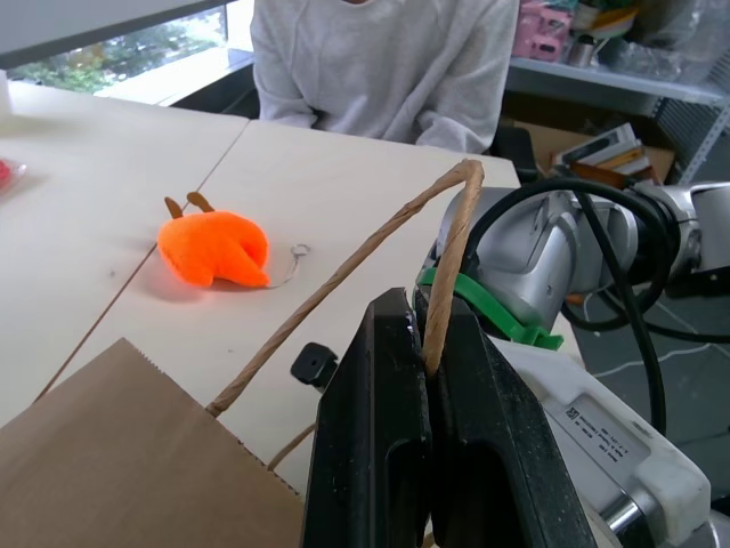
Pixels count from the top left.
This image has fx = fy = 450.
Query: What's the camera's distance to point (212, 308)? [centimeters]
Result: 35.6 centimeters.
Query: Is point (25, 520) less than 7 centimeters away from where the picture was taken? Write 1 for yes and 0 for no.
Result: 0
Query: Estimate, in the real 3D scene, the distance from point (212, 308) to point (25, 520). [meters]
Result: 0.271 meters.
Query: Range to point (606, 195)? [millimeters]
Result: 229 millimeters.
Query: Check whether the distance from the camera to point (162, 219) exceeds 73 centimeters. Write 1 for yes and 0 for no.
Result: 0
